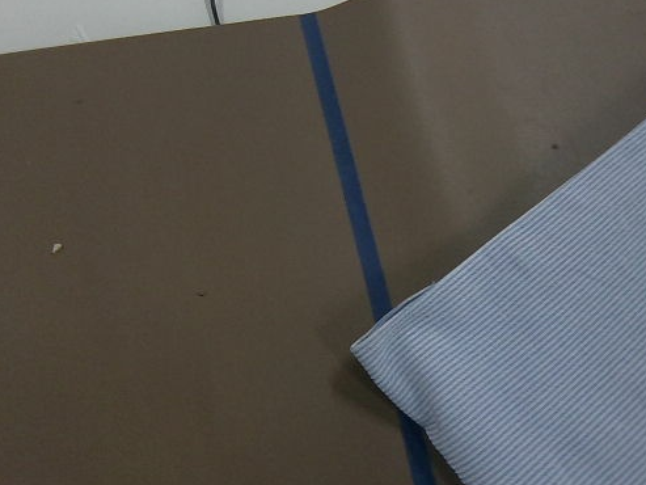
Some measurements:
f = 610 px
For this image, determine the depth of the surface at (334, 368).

about 29.4 cm

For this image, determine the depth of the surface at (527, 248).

about 30.0 cm

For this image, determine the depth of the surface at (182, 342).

about 29.6 cm

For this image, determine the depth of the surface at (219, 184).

about 32.6 cm

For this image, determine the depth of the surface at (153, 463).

about 27.6 cm

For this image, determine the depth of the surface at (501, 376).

about 28.0 cm

